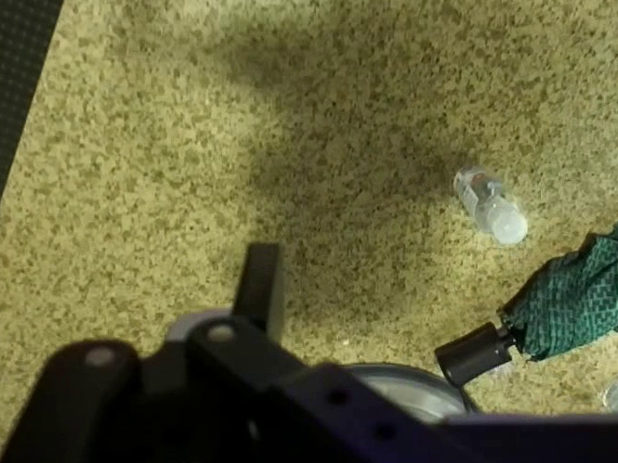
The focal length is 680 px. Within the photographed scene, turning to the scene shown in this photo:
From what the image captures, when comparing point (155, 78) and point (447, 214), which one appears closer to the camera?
point (155, 78)

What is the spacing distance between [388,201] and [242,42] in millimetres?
172

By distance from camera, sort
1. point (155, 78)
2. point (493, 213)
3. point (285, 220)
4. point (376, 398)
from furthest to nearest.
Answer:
point (285, 220) → point (155, 78) → point (493, 213) → point (376, 398)

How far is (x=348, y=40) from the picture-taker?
501 millimetres

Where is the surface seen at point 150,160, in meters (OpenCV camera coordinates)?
(-0.123, -0.055, 0.535)

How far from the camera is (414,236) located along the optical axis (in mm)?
569

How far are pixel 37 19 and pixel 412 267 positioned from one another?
3.560 feet

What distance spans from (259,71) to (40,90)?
6.36 inches

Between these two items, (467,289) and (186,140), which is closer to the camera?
(186,140)

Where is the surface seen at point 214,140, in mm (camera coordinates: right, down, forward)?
(-73, -71, 530)

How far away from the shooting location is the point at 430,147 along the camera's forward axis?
53.7 cm

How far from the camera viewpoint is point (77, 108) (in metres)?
0.516

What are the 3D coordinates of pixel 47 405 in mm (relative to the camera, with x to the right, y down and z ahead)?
(-37, 25, 99)

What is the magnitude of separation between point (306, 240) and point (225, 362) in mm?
458

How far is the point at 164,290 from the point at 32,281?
10.6 cm

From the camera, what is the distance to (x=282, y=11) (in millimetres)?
492

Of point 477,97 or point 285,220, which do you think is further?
point 285,220

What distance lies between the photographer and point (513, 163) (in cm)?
54.5

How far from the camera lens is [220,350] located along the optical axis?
0.370 ft

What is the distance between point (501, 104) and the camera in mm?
524

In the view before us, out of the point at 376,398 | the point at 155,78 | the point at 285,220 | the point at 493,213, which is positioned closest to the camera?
the point at 376,398

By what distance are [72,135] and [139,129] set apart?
0.051 metres

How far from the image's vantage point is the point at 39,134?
52.4 centimetres
